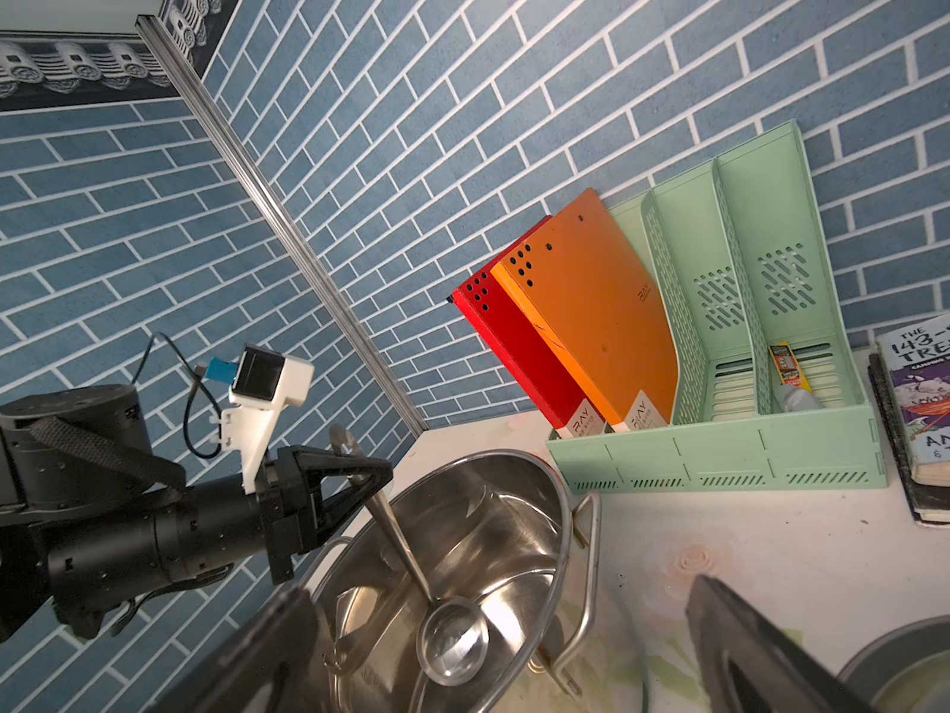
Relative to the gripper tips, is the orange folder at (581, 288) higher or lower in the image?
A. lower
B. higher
B
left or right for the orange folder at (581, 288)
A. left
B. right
B
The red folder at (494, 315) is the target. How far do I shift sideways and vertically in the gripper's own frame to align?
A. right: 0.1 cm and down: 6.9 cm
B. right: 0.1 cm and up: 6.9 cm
A
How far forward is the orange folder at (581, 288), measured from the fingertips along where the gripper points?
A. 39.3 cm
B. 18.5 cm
A
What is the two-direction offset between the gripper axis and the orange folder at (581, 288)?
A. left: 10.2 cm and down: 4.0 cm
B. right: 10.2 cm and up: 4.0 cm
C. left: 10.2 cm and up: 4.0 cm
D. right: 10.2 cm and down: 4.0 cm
D
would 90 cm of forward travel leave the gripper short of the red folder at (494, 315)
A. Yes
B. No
B
